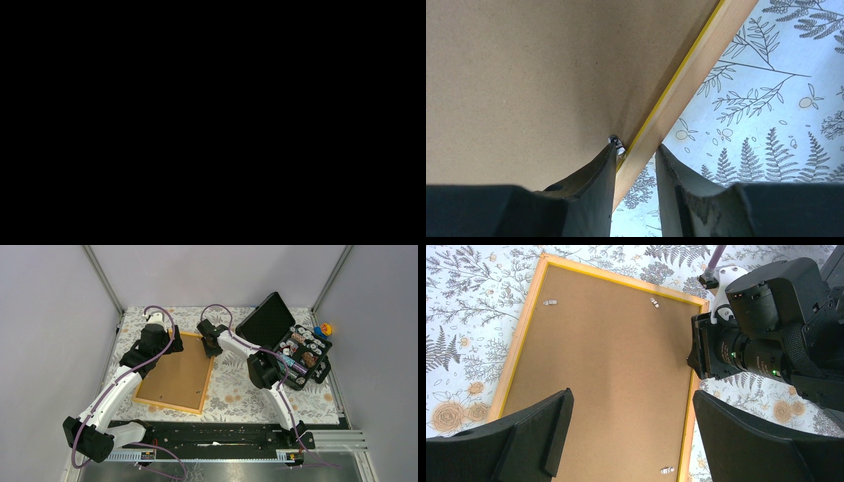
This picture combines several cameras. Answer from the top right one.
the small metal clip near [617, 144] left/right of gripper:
left
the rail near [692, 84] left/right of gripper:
right
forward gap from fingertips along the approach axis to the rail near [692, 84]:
2 cm
